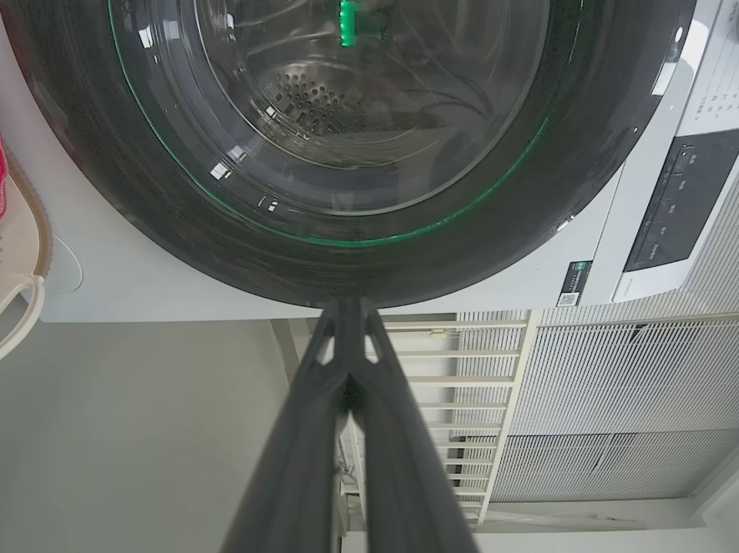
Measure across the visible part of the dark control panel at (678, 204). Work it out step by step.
Real size ≈ 14.8 cm
Edges: (650, 267), (712, 133)
Size in the image = √((712 − 650)² + (267 − 133)²) = 148 px
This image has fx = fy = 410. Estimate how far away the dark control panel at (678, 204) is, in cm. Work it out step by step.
Depth = focal length × real size / size in the image = 410 × 14.8 / 148 = 41.0 cm
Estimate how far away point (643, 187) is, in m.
0.37
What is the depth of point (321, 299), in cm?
39.9
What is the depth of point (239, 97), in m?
0.36
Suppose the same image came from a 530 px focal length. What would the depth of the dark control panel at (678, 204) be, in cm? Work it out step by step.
Depth = focal length × real size / size in the image = 530 × 14.8 / 148 = 53.0 cm
